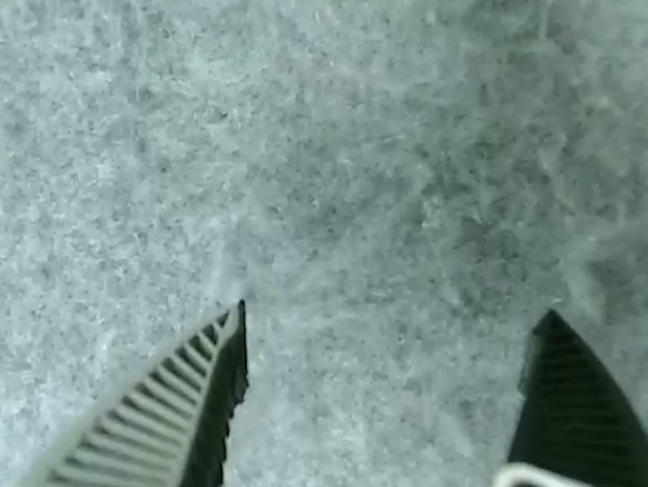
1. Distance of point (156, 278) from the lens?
16.1 cm
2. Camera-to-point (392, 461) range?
15.6 cm
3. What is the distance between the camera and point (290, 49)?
14.9 cm
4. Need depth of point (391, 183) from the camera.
14.9 cm
